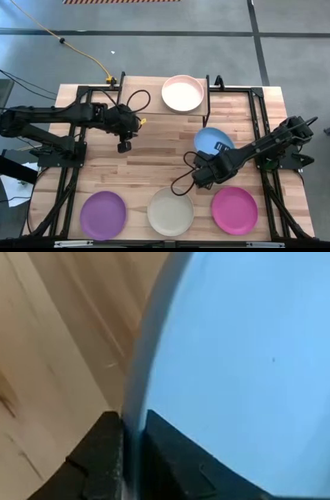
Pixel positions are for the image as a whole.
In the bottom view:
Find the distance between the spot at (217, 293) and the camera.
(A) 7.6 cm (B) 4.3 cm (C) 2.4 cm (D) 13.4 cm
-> D
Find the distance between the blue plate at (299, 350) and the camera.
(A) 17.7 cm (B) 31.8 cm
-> A
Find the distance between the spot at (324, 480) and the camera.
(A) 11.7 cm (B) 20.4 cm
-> B
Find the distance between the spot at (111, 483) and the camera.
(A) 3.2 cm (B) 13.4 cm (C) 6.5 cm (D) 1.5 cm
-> C
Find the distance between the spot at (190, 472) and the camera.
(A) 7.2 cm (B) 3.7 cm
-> A
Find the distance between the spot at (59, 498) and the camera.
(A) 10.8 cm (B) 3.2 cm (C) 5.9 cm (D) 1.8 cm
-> C
